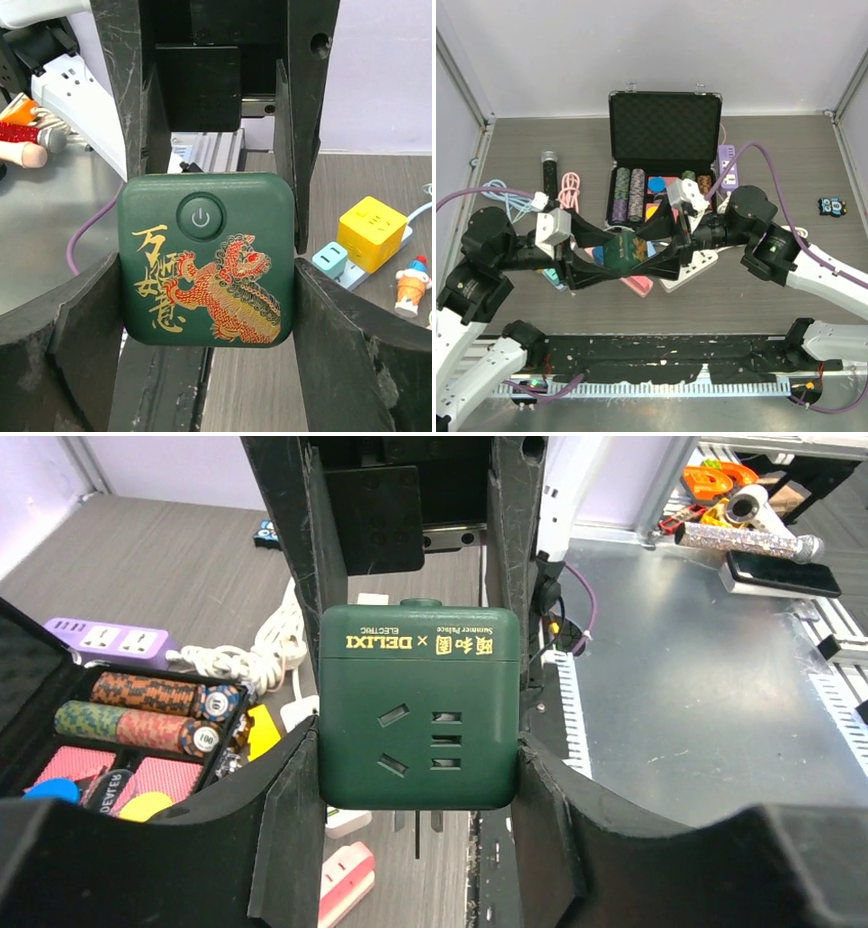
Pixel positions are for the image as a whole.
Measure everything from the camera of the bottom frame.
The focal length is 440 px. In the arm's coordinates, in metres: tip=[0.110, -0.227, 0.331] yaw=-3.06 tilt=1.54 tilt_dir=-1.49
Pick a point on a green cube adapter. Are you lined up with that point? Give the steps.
Green cube adapter: at (418, 708)
Spot straight below the gripper: (424, 738)
Gap right in the picture ≈ -0.003 m
Gap up in the picture ≈ -0.009 m (measured in the arm's xy plane; from this camera angle, the point appears above the landing spot)
Picture right, in the arm's axes = (cos(yaw), sin(yaw)) = (cos(-3.06), sin(-3.06)) = (-0.997, -0.082)
Picture up, in the arm's axes = (-sin(yaw), cos(yaw)) = (0.082, -0.997)
Move = gap right × picture right + gap up × picture up = -0.003 × (-0.997, -0.082) + (-0.009) × (0.082, -0.997) = (0.002, 0.009) m
Target = tip + move = (0.110, -0.227) + (0.002, 0.009) = (0.112, -0.218) m
Distance to move = √(0.002² + 0.009²) = 0.009 m
Lined up (within 0.02 m)? 0.009 < 0.02, so yes
